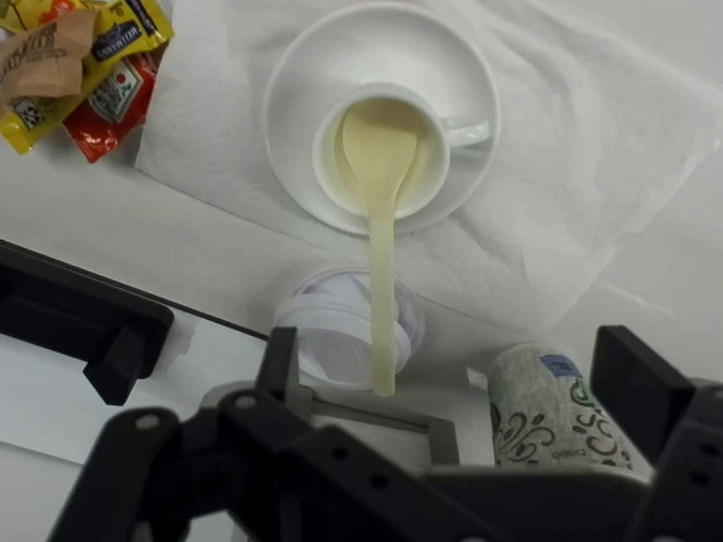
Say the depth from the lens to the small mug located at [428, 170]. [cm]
About 25.4 cm.
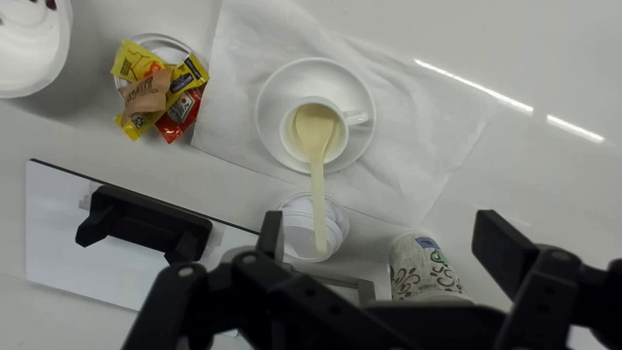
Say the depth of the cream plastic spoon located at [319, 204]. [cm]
About 33.7 cm.
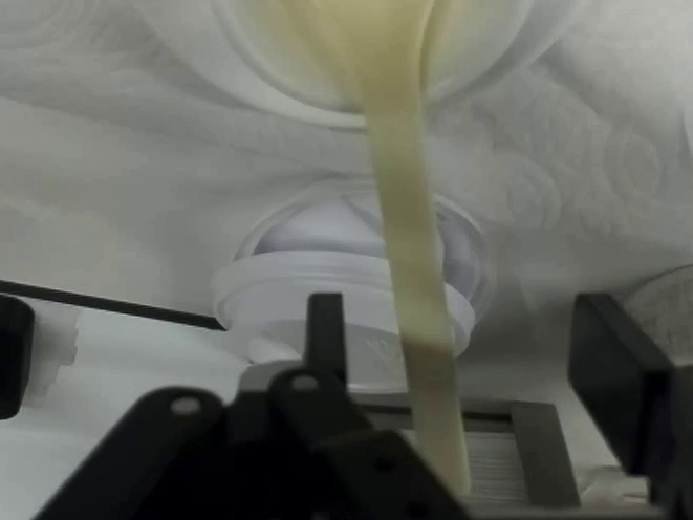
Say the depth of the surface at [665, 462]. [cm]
About 11.7 cm.
